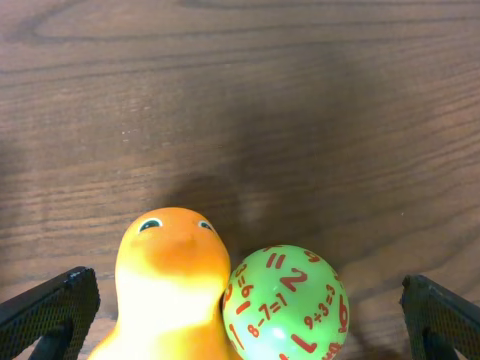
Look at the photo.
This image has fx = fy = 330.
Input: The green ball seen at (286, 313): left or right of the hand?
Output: right
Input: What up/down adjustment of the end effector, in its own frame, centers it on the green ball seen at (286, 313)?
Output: down: 4.3 centimetres
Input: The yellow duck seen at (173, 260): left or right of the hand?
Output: left
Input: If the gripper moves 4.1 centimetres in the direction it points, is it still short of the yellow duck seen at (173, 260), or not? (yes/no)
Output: yes
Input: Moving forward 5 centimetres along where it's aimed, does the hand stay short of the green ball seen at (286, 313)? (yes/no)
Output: no
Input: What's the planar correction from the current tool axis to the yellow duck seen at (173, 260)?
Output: left: 3.5 centimetres; down: 2.8 centimetres
